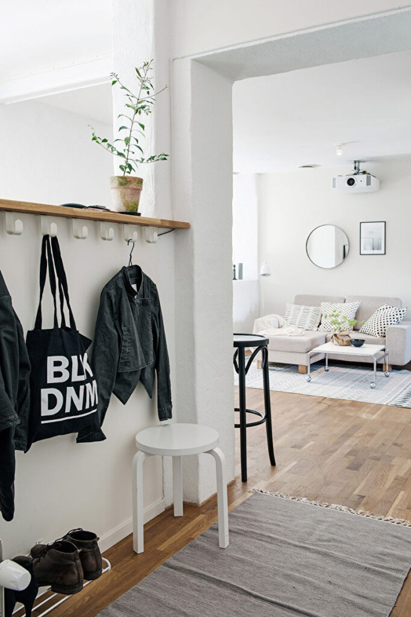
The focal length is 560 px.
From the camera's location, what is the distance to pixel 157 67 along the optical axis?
257 cm

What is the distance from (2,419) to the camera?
1537 mm

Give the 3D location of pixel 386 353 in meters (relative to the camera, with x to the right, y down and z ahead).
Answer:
(1.97, 0.49, 6.08)

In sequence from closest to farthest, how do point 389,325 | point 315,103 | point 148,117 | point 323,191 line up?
1. point 148,117
2. point 315,103
3. point 389,325
4. point 323,191

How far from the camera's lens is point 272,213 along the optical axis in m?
8.06

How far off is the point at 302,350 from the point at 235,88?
3.02m

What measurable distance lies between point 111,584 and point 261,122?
4.17m

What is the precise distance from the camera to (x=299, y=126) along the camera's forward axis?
5258 millimetres

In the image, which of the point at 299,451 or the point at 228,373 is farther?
the point at 299,451

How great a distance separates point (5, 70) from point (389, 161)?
4.88 m

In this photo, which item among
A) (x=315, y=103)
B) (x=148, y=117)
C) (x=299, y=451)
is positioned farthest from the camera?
(x=315, y=103)

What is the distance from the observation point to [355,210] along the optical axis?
7.39 m

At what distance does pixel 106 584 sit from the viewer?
207 centimetres

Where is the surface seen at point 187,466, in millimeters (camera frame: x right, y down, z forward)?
(-91, 782, 2770)

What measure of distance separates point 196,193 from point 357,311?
4914mm

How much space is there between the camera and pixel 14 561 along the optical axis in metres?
1.78

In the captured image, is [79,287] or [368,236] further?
[368,236]

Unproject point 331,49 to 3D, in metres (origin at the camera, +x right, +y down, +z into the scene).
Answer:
(0.56, -1.15, 2.49)

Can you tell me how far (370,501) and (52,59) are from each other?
335 cm

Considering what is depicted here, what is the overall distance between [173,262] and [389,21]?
1.37 m

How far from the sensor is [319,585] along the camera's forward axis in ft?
6.74

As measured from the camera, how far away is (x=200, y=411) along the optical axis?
275 cm

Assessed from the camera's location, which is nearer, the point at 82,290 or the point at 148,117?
the point at 82,290
